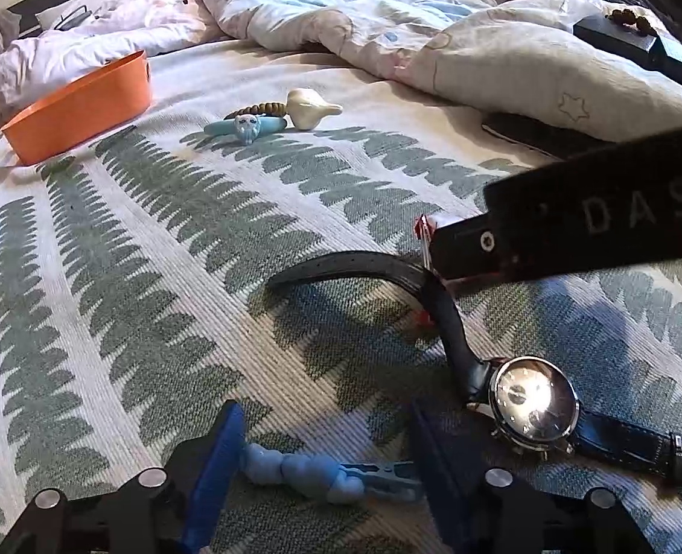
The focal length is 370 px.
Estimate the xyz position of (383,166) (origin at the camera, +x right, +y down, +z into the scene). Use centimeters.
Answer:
(2.6, -6.7, 21.8)

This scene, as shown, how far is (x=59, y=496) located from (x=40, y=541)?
0.015m

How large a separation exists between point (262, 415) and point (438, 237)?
8.3cm

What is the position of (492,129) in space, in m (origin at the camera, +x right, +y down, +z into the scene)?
(0.148, -0.146, 0.325)

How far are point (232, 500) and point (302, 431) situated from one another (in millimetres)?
32

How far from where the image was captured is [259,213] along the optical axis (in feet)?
0.581

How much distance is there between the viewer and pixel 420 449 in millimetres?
91

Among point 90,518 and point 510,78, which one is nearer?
point 90,518

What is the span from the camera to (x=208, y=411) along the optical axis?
4.62 inches

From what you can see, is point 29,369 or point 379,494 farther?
point 29,369

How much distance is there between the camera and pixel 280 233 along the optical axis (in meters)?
0.166

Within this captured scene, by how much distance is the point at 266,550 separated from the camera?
8.6 centimetres

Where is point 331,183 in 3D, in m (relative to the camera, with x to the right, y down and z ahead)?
(-0.005, -0.051, 0.198)

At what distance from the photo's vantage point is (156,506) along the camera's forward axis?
60 millimetres

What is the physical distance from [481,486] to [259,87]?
413 mm

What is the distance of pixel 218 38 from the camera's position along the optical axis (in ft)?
2.555

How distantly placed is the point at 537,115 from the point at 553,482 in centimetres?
31.2

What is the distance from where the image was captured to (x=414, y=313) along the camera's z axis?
0.141m

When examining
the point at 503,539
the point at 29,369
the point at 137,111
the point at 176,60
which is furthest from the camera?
the point at 176,60

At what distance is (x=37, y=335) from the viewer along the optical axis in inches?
5.69

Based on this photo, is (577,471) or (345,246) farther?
(345,246)

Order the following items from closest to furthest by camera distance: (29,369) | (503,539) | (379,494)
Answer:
1. (503,539)
2. (379,494)
3. (29,369)

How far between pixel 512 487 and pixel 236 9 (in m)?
0.992
